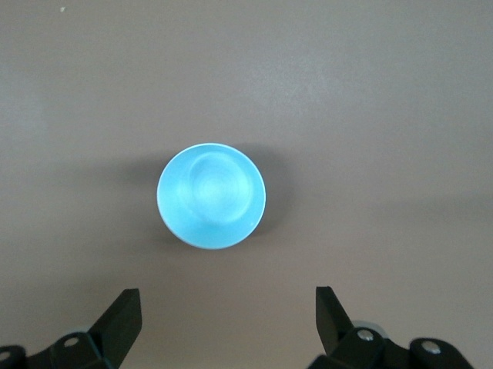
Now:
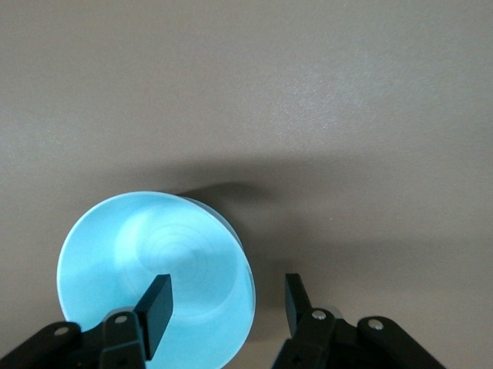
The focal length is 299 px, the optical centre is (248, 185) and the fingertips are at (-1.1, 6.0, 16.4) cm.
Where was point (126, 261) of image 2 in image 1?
[184, 189]
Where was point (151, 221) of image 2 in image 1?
[201, 164]
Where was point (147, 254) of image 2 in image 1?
[196, 185]
